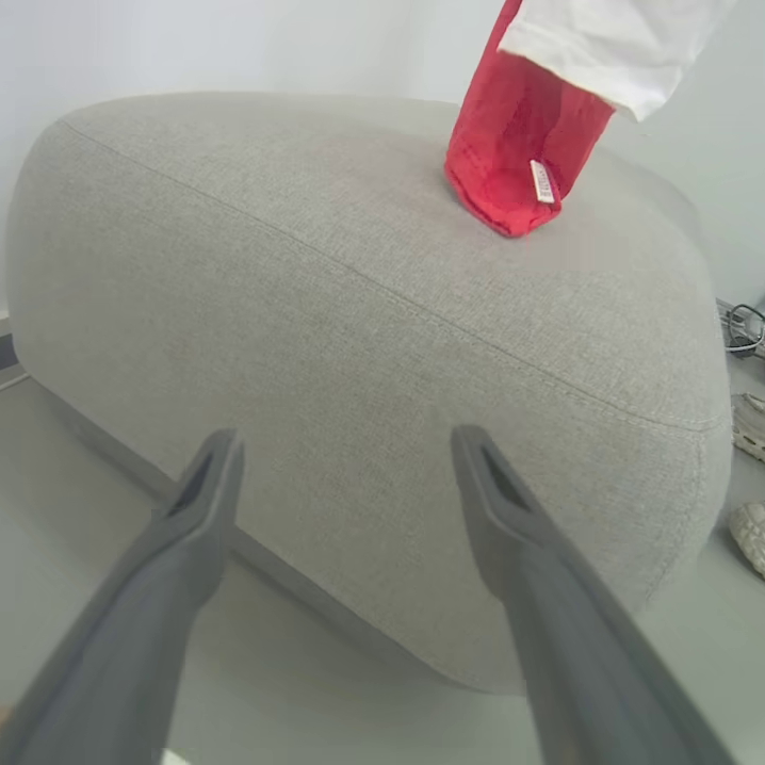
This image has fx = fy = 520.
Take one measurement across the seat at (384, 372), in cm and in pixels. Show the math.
True span ~ 54.0 cm
Opposite edges: (6, 254), (730, 481)
Span in pixels = sqrt((730 - 6)**2 + (481 - 254)**2) = 759 px
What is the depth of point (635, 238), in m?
0.42
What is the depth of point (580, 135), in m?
0.34
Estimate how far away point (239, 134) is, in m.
0.38
